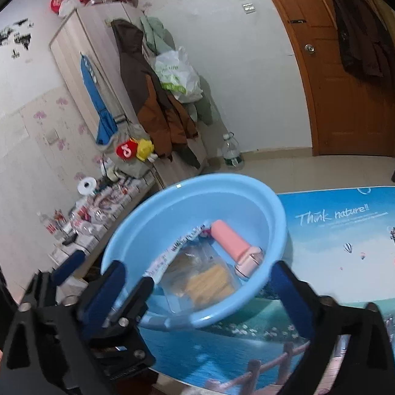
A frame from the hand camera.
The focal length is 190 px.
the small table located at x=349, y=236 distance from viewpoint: 219 millimetres.
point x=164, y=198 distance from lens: 321 millimetres.
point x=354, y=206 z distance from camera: 255 millimetres.
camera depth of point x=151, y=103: 882 millimetres.
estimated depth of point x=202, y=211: 334 millimetres.
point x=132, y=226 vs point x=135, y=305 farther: Point x=132, y=226.
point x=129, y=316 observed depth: 100 millimetres.
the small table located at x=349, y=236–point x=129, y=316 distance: 313 millimetres.
